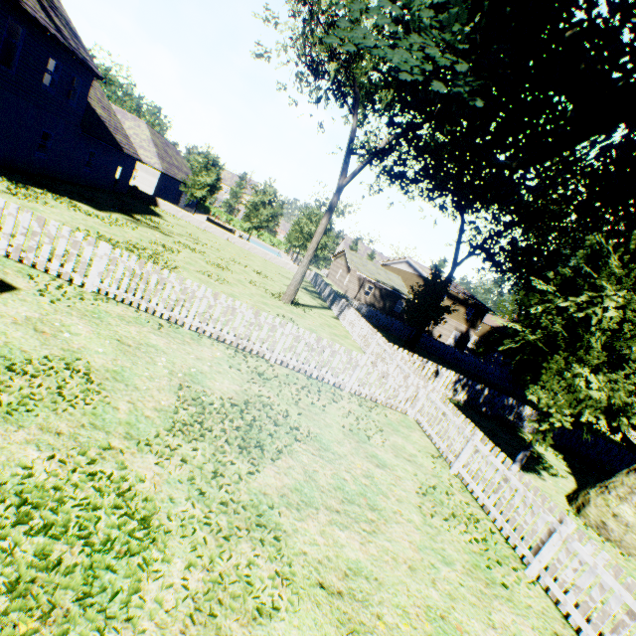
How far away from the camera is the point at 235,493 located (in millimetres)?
4332

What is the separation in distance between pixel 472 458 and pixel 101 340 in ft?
28.6

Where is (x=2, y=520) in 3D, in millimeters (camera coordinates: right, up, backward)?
(-2853, -1828, -2875)

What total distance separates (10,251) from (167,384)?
5.42m

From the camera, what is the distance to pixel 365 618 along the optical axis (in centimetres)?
363

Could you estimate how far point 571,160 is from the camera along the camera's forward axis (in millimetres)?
12555

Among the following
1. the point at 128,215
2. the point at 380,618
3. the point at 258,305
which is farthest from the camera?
the point at 128,215

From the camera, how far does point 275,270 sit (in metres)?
30.3

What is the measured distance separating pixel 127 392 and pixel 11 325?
235 centimetres

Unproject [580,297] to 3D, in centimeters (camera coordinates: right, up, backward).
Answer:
(686, 53, -830)

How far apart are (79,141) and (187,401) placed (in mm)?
24417

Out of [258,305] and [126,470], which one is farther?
[258,305]

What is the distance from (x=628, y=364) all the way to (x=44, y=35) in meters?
26.6

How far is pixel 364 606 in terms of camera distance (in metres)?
3.75

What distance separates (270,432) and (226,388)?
1.53 metres

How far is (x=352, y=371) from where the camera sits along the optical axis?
9.63 metres

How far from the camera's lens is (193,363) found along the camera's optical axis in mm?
7094

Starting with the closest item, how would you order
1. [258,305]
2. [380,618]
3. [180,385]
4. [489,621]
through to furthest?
[380,618] < [489,621] < [180,385] < [258,305]

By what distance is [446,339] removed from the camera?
151ft

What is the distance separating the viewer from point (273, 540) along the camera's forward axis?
400cm

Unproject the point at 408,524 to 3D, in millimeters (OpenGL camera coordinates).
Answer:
(1572, -3564, -5496)

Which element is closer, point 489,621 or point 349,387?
point 489,621
